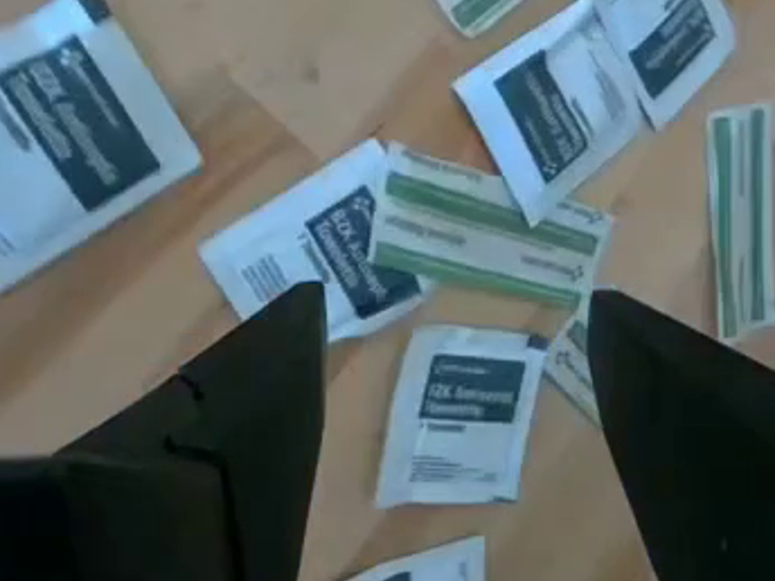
Q: If you rotated the image a half turn, which side of the square white packet at x=296, y=242 would the green-and-white strip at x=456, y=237 be on, left or right?
A: Left.
Q: If the image is cropped to the columns between its left edge and the square white packet at x=296, y=242's center, is the green-and-white strip's center inside the crop?
A: No.
